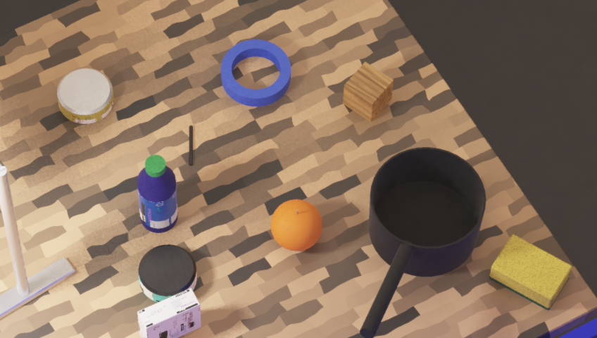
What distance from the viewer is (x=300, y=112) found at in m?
3.35

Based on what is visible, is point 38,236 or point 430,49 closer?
point 38,236

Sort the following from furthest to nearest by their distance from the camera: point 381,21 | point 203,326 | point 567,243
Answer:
point 567,243
point 381,21
point 203,326

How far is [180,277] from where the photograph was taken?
10.363ft

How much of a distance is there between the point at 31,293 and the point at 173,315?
23.0cm

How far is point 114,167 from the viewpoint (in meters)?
3.29

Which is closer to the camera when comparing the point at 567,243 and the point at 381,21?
the point at 381,21

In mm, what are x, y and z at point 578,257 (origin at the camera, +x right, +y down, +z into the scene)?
(524, 166, 4054)

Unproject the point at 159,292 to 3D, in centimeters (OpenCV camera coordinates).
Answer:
(-20.2, 18.0, 314.7)

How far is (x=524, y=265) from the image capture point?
3177mm

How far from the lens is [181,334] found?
10.325ft

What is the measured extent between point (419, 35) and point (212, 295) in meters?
1.25

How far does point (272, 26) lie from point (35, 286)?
0.58 m

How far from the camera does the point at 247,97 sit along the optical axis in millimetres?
3328

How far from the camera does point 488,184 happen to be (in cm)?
328.8

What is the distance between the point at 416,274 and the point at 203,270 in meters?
0.32

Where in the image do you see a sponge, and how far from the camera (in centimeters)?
(530, 272), 317.1 centimeters

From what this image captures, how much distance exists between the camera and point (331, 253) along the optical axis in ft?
10.57
